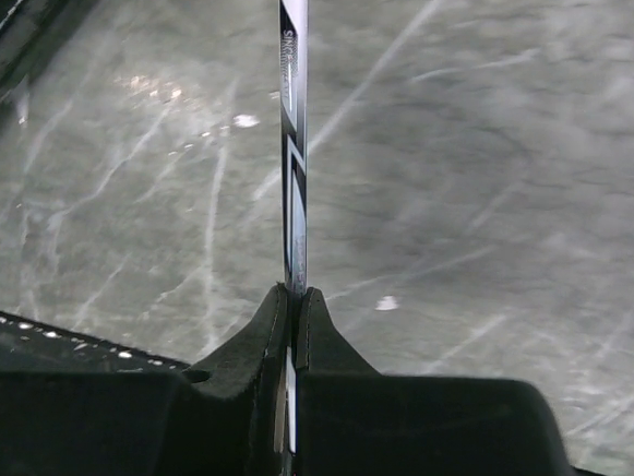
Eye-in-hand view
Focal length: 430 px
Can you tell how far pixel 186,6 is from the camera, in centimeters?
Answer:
15.0 centimeters.
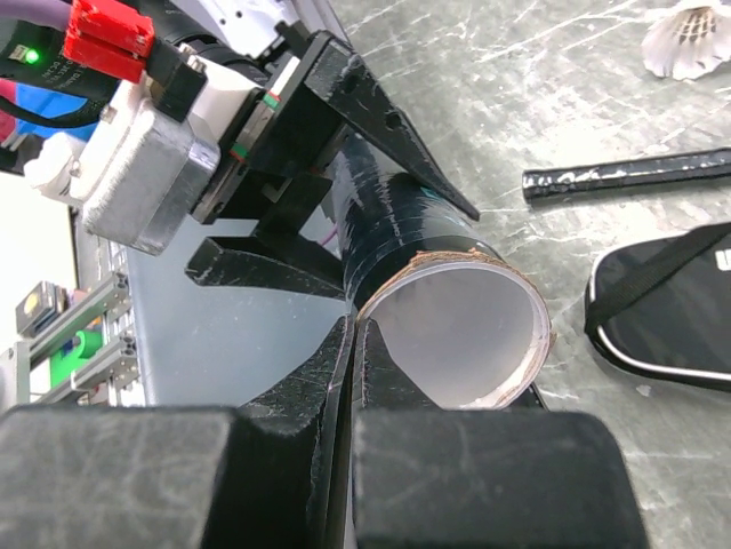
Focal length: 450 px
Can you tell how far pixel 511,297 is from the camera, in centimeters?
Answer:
16.0 centimeters.
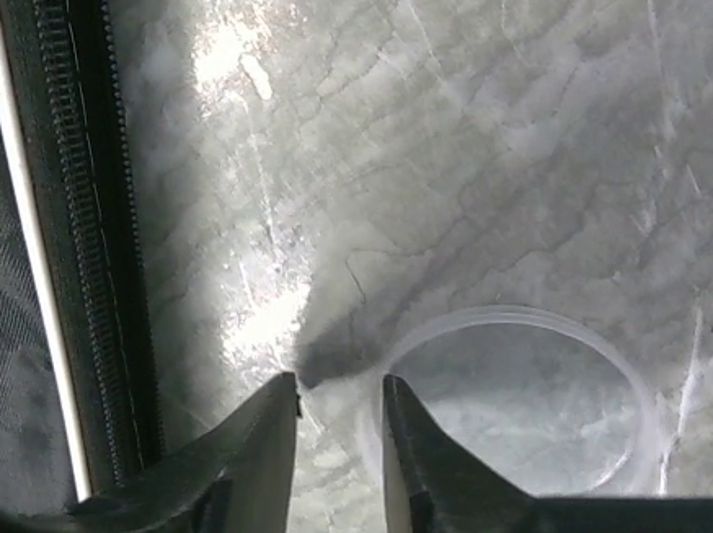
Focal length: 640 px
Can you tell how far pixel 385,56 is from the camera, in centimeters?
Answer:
12.0 centimeters.
